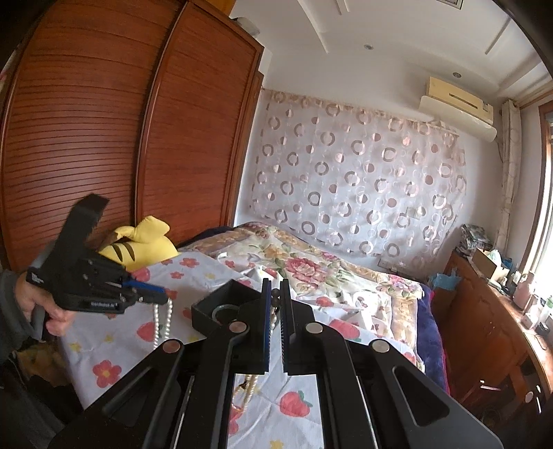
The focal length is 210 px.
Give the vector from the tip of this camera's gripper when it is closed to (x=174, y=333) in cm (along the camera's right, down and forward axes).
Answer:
(-18.7, 14.7, 19.6)

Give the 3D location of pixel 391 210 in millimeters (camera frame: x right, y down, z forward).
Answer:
(1120, -219, 1850)

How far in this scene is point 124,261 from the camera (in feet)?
2.041

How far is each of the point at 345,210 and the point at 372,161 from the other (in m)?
0.568

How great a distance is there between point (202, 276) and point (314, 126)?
1.985 meters

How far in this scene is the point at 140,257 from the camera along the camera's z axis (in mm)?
694

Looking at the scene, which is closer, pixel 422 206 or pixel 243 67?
pixel 243 67

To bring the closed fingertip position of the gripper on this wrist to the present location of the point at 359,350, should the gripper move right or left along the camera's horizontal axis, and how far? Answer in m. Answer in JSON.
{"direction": "right", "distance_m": 0.031}

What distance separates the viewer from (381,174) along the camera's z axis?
181.3 centimetres

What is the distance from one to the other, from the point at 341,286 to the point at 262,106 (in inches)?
82.88

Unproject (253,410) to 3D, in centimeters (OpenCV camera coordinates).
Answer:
(-3.1, 25.3, 22.4)

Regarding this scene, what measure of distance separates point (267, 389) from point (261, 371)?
0.276m

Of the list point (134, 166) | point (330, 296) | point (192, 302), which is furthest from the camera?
point (330, 296)

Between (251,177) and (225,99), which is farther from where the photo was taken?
(251,177)

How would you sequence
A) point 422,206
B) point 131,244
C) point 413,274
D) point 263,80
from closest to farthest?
point 131,244, point 422,206, point 413,274, point 263,80

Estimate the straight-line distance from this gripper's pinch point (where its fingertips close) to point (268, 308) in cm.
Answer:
3.5

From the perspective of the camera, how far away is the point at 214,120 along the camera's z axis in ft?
3.572

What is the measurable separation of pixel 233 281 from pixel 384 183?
188.0 cm

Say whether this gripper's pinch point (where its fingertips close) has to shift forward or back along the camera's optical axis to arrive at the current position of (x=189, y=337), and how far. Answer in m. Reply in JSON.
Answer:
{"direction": "forward", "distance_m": 0.198}

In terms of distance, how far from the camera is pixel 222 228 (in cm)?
149.0

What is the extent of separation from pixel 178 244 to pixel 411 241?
2.014 m

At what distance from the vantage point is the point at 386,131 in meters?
1.682

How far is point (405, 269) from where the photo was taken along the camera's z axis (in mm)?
1846

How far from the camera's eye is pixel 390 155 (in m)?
1.729

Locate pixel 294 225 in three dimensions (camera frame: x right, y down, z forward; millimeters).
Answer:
(210, -84, 2328)

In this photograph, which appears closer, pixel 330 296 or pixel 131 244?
pixel 131 244

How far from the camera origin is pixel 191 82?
2.678 feet
